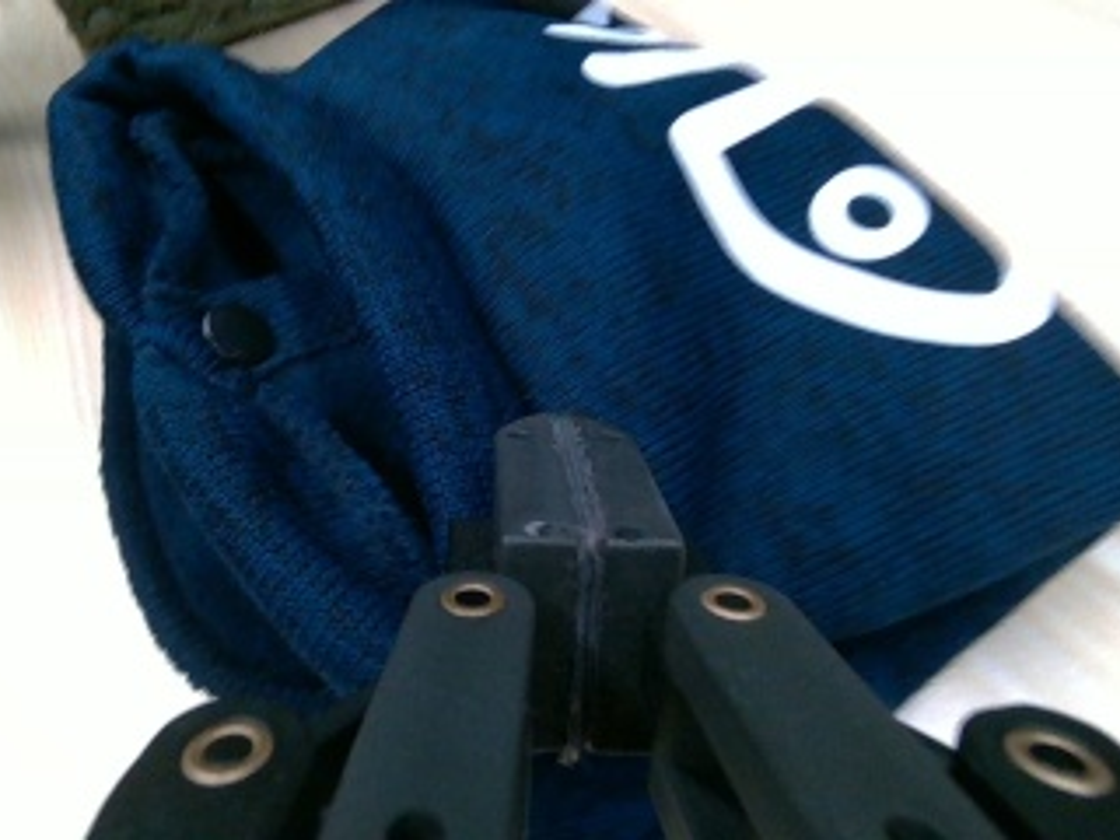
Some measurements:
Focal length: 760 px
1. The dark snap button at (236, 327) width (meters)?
0.011 meters.
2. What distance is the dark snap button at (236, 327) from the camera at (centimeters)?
11.5 centimeters.
